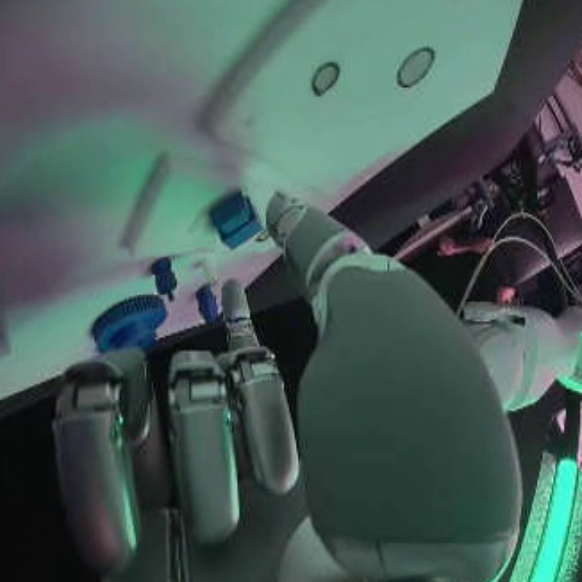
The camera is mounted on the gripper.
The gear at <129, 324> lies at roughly 0.16 m from the camera.
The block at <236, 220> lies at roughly 0.13 m from the camera.
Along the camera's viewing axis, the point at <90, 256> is 0.10 m out.
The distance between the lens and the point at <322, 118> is 0.10 m.
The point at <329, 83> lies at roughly 0.09 m from the camera.
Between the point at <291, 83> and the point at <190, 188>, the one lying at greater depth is the point at <190, 188>.
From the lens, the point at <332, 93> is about 0.09 m away.
